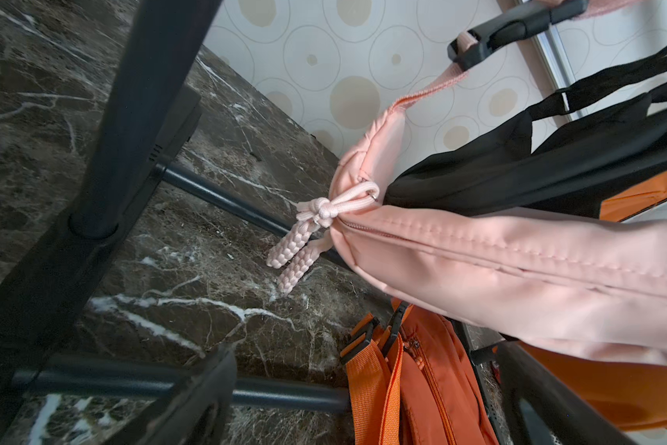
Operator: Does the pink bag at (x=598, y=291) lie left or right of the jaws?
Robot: right
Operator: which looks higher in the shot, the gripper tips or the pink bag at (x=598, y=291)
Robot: the pink bag at (x=598, y=291)
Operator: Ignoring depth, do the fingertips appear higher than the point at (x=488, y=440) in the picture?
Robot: yes
